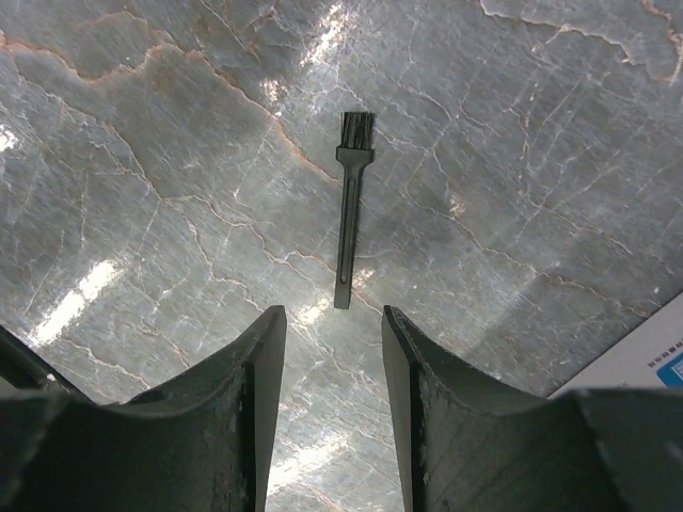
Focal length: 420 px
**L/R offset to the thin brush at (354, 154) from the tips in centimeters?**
right by 0.8 cm

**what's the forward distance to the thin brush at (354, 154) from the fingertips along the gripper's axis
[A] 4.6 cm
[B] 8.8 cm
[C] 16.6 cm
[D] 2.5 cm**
[A]

